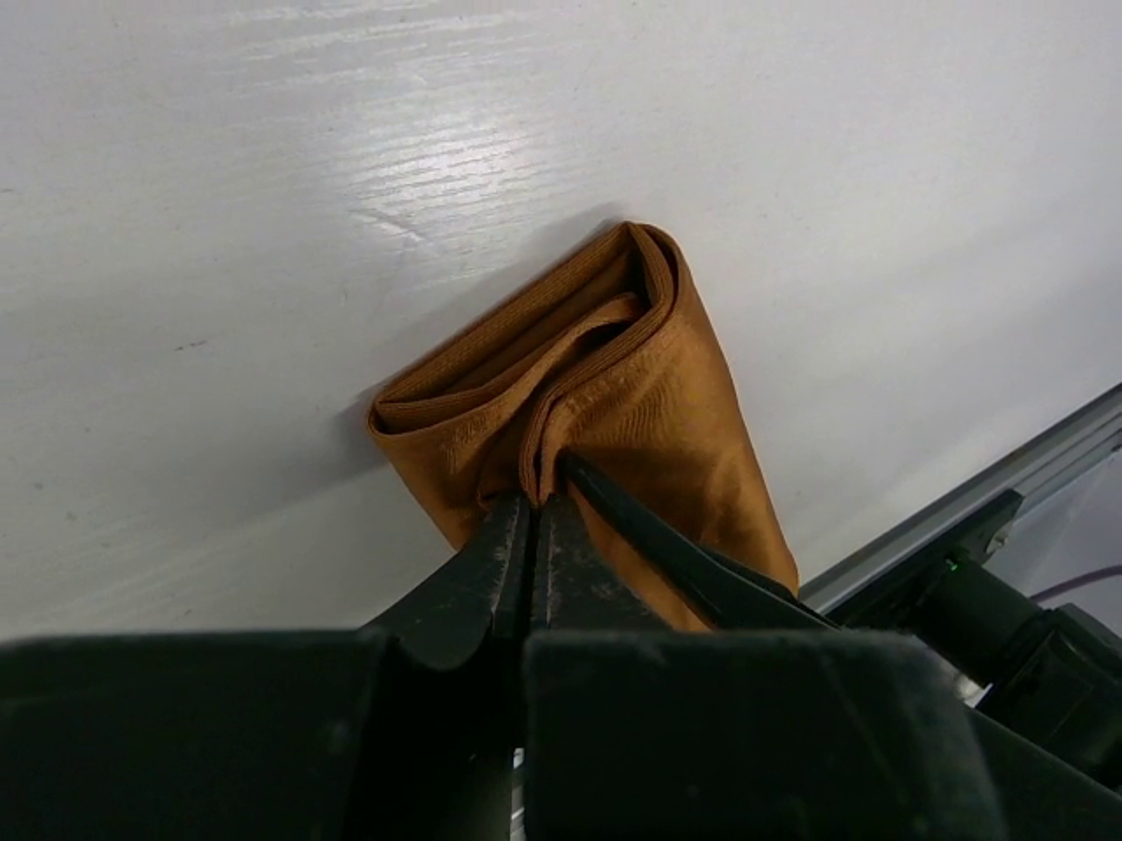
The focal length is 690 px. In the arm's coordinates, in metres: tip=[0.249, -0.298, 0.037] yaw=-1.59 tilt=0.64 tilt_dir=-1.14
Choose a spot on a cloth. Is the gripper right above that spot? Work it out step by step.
Cloth: at (598, 363)
Spot straight below the gripper: (513, 478)
Gap right in the image ≈ 0.023 m
Gap up in the image ≈ 0.023 m
Image right, in the arm's axes = (cos(yaw), sin(yaw)) = (cos(-1.59), sin(-1.59)) = (-0.019, -1.000)
Image up, in the arm's axes = (-sin(yaw), cos(yaw)) = (1.000, -0.019)
Move = gap right × image right + gap up × image up = 0.023 × (-0.019, -1.000) + 0.023 × (1.000, -0.019) = (0.023, -0.023) m
Goal = tip + move = (0.249, -0.298) + (0.023, -0.023) = (0.272, -0.321) m
Length of the move = √(0.023² + (-0.023)²) = 0.033 m
Lined up (within 0.02 m)? 0.033 ≥ 0.02, so no
